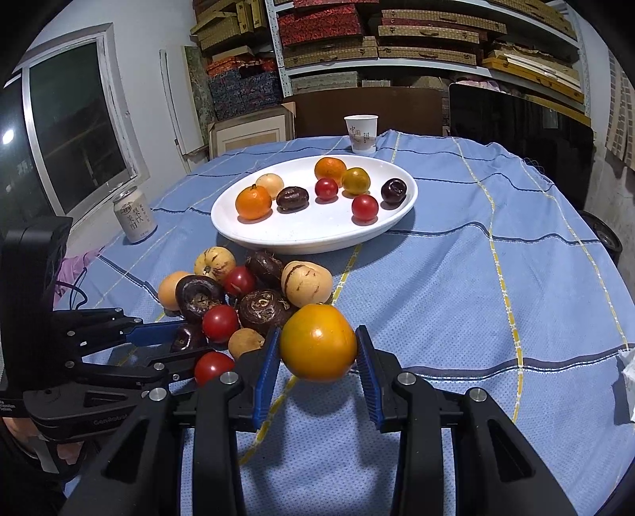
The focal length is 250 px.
20 mm wide hole, the yellow-orange tomato at (318, 344) pass or not
no
Checking: how far is the white plate at (320, 228) from the yellow-orange tomato at (318, 344)?
Looks like 179 mm.
Which is nearer to the camera, would you say: the white plate or the yellow-orange tomato at (318, 344)?
The yellow-orange tomato, I think.
